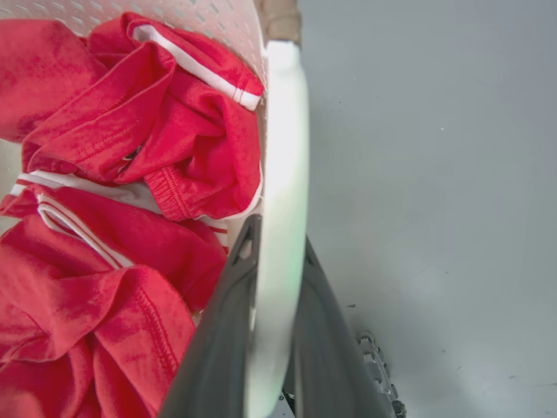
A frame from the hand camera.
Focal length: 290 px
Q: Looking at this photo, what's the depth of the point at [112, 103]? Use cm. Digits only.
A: 15.2
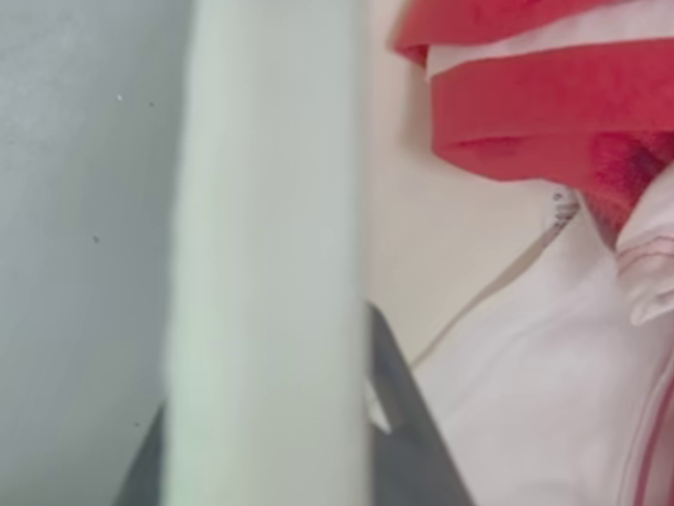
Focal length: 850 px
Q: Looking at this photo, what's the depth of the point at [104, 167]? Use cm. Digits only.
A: 40.7
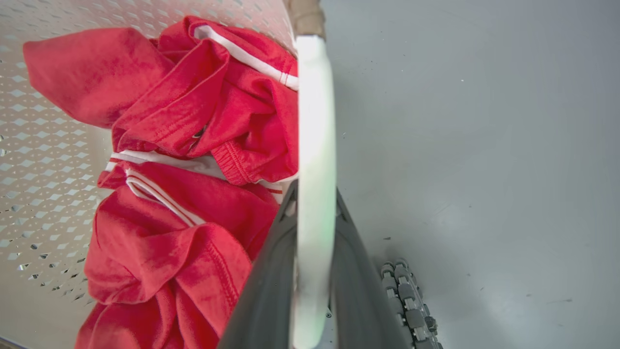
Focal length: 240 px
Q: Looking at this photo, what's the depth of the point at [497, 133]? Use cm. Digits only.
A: 21.3
